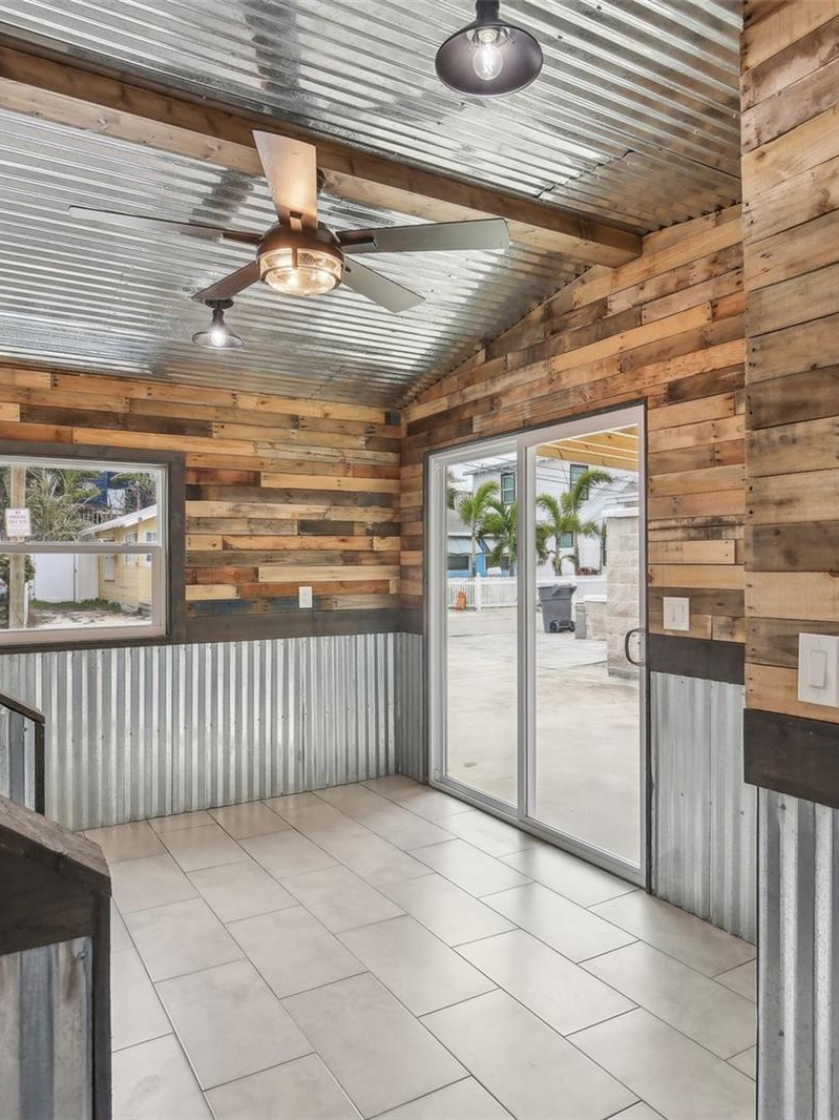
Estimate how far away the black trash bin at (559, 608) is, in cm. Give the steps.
Edge pixels: (556, 584), (556, 633)
True size ≈ 27.6 cm
Size in the image = 633 − 584 = 49 px
Focal length ≈ 800 px
Depth = focal length × true size / size in the image = 800 × 27.6 / 49 = 450.6 cm
